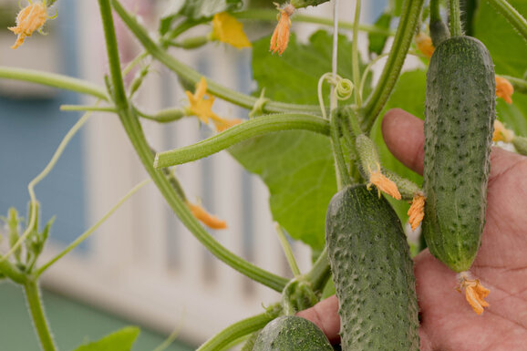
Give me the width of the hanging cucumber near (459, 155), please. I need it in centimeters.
2.8 centimeters
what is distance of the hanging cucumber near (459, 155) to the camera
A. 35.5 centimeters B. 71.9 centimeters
B
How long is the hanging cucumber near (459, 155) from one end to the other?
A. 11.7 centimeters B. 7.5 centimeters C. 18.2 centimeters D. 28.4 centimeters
A
